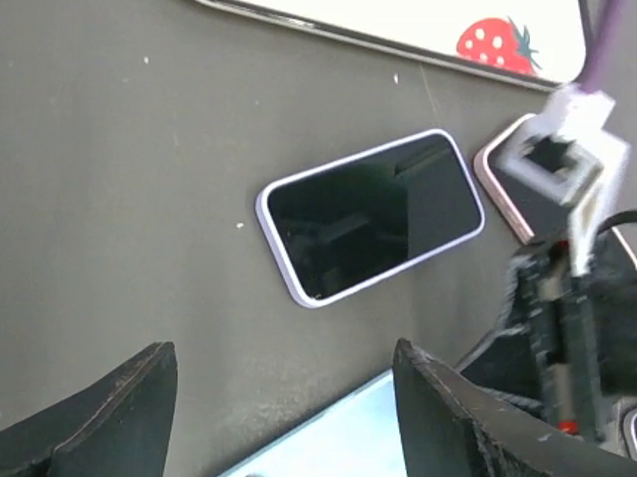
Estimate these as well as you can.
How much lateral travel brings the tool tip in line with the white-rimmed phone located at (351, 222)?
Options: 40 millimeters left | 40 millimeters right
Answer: 40 millimeters right
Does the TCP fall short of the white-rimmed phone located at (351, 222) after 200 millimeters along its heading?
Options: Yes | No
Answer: No
